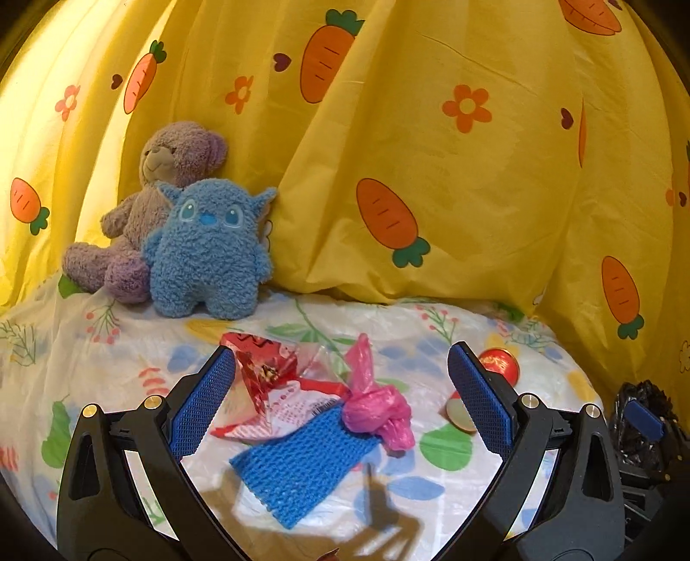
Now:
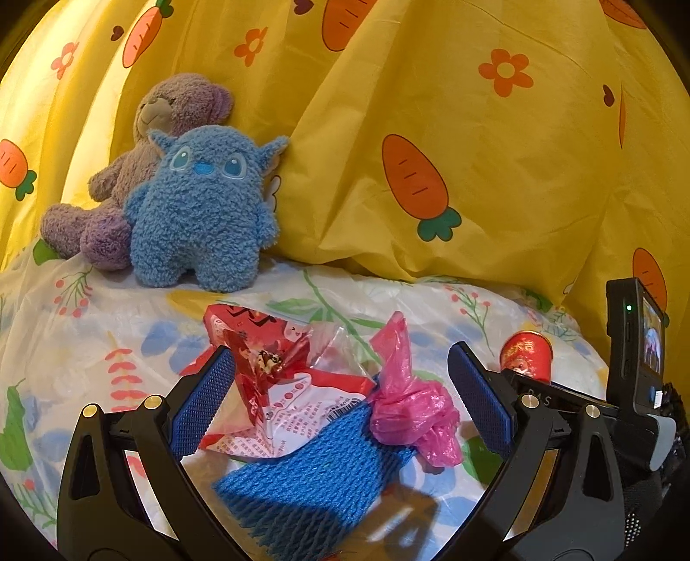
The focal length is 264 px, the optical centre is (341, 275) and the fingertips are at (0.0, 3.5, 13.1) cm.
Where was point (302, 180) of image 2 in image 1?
[289, 226]
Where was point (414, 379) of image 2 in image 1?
[371, 382]
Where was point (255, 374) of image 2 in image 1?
[258, 381]
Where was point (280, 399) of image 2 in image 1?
[277, 399]
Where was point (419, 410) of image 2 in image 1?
[375, 405]
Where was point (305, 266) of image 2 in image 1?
[296, 295]
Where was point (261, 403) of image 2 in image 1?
[263, 399]
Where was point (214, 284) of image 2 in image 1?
[222, 314]
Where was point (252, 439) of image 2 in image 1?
[257, 425]
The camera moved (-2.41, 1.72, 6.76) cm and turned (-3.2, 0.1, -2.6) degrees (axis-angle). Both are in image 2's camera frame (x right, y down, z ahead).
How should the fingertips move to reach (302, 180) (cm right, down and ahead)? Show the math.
In image 1: (289, 226)
Lens distortion: too large to triangulate
Depth by eye ≈ 28.5 cm
Right of the camera ≈ -4.5 cm
Down from the camera ≈ -10.8 cm
From the fingertips = (right, down, depth) - fingertips = (-4.5, -10.8, 28.5) - (0.0, 3.5, 13.1) = (-4.5, -14.3, 15.4) cm
Would the fingertips close on that exact spot? no
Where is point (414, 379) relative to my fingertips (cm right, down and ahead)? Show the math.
In image 1: (371, 382)
Lens distortion: small
With the camera's turn undone = (371, 382) rotated by (3.2, -0.1, 2.6) degrees = (365, 366)
Shift in x = 365 - 414 = -49 px
Pixels from centre = 365 - 341 = 24 px
Depth = (focal length * move right - pixels from centre * move ahead) / shift = (264 * (-2.41) - 24 * 6.76) / (-49) = (-636.24 - 162.24) / (-49) = -798.48 / (-49) = 16.3 cm
Right of the camera ≈ 4.9 cm
Down from the camera ≈ 7.0 cm
From the fingertips = (right, down, depth) - fingertips = (4.9, 7.0, 16.3) - (0.0, 3.5, 13.1) = (4.9, 3.5, 3.2) cm
Would the fingertips close on that exact spot? no
